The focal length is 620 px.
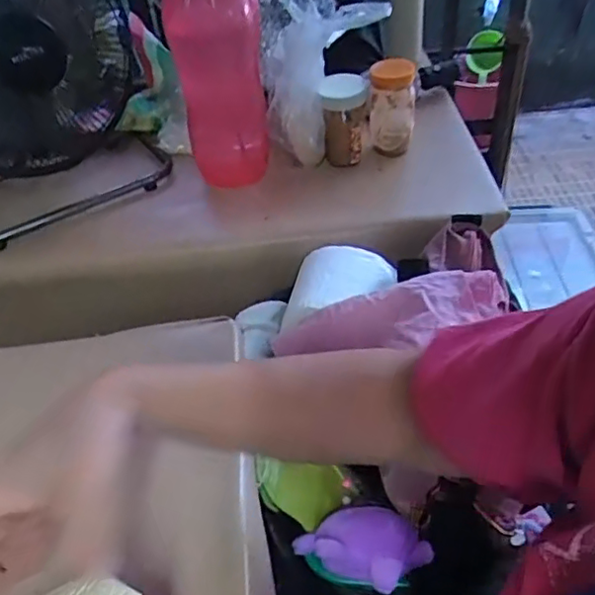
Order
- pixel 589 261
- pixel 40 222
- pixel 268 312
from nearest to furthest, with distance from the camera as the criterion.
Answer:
1. pixel 268 312
2. pixel 40 222
3. pixel 589 261

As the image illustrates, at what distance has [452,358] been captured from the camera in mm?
379

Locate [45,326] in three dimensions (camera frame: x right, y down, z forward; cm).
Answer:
(-32.4, 3.8, 80.2)

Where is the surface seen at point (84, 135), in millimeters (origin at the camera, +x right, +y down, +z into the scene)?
(-293, -223, 858)

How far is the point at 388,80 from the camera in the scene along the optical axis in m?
0.79

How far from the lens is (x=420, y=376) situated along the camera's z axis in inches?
16.05

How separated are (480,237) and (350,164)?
244 mm

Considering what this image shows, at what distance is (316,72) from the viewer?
31.85 inches

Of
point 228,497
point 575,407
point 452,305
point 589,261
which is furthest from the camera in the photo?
point 589,261

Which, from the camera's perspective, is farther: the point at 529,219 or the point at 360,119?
the point at 529,219

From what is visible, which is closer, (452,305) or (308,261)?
(452,305)

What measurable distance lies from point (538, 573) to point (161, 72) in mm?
990

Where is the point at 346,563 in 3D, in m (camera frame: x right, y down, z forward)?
(0.042, 0.227, 0.530)

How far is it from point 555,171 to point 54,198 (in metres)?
2.19

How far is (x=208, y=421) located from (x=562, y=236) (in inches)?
42.32

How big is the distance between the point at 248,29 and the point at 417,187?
1.776ft

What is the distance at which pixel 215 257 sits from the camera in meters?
0.76

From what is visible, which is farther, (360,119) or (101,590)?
(360,119)

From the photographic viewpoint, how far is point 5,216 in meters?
0.86

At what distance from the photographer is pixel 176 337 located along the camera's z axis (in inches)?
24.58

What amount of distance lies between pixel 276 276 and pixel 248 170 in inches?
6.28

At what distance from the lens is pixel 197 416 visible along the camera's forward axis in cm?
39.9

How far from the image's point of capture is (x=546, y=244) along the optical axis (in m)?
1.28
